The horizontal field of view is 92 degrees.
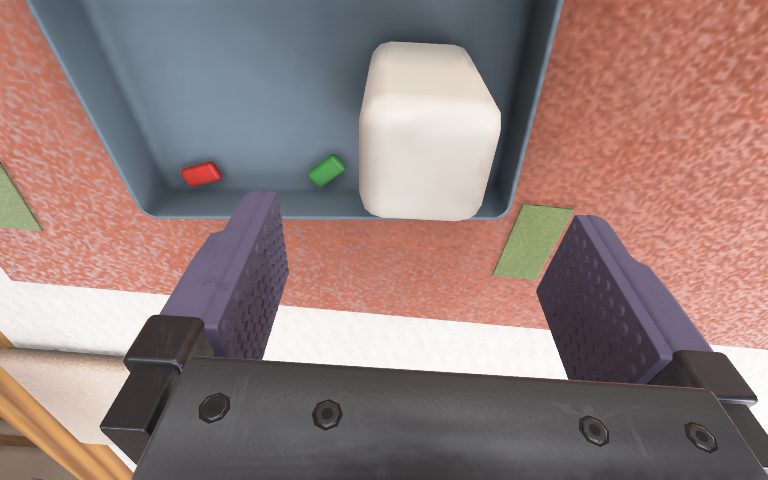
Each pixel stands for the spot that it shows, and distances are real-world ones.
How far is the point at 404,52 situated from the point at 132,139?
0.162 m

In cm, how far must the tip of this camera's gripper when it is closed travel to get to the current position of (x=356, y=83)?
11.5

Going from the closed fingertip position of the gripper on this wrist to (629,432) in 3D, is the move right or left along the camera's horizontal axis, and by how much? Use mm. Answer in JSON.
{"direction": "right", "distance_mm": 27}

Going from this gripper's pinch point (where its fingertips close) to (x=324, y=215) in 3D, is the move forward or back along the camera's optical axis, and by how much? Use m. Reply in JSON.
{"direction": "forward", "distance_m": 0.090}

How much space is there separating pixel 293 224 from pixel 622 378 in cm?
22.2

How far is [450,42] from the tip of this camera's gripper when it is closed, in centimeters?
11.8

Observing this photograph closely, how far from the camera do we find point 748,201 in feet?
0.808

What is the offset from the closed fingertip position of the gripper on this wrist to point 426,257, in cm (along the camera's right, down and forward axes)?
(2.0, 1.1, 15.6)

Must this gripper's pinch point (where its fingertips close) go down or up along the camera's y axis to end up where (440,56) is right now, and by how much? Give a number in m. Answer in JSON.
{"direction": "up", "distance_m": 0.081}

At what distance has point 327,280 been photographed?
0.307 metres

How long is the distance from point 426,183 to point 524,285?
205 millimetres

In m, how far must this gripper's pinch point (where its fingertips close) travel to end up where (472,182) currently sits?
0.030

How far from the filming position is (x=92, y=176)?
24.8 centimetres

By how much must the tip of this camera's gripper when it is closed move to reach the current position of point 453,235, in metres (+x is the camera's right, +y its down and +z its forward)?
(0.038, -0.005, 0.141)

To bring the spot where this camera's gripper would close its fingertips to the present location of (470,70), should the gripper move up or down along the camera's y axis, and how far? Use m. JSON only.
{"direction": "up", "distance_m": 0.070}

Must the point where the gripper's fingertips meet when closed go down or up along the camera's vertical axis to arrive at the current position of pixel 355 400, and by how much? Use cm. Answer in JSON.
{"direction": "down", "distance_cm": 2.4}

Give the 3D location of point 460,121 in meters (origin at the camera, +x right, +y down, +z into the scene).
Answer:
(0.025, -0.039, 0.121)

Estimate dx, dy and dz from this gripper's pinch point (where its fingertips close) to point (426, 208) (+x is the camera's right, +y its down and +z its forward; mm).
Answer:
(4, -14, 11)

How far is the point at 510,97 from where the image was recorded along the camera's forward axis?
0.663ft

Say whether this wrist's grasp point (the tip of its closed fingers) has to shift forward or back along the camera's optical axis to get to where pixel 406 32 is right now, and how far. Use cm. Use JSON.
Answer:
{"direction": "forward", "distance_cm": 5.4}
